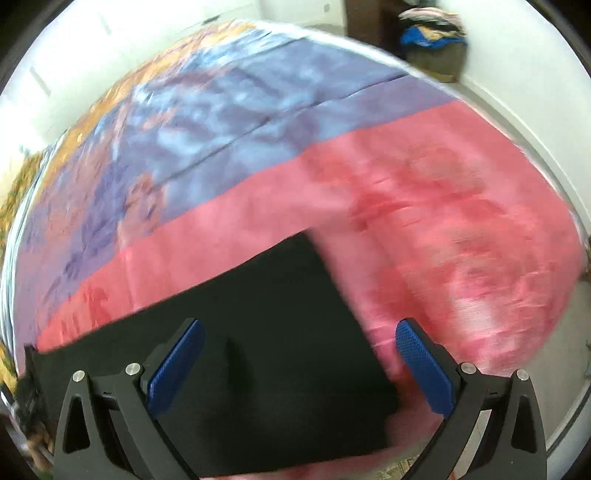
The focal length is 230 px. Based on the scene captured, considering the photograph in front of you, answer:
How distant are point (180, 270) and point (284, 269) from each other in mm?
93

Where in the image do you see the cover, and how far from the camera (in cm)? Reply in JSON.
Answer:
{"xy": [461, 229], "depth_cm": 12.9}

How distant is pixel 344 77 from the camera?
22.4 cm

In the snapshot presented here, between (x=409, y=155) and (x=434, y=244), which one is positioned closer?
(x=434, y=244)

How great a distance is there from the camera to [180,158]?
22.6cm

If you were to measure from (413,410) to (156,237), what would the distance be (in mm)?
248

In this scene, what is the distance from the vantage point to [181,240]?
181 mm

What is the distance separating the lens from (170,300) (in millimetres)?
152

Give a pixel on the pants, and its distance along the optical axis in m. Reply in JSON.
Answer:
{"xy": [266, 332], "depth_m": 0.127}

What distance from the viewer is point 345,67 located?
234mm

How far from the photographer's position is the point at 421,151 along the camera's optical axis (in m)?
0.161

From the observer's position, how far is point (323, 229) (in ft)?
0.508

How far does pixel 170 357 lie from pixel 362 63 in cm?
38.3

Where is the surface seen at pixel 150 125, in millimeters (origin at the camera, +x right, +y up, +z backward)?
(-259, 223, -286)

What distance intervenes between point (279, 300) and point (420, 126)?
0.204 metres

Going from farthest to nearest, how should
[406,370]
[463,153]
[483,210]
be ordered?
[463,153] > [483,210] > [406,370]

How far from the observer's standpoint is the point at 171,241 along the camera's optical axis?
0.184 meters

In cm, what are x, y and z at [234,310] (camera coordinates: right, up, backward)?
(-4.1, -3.6, -13.8)
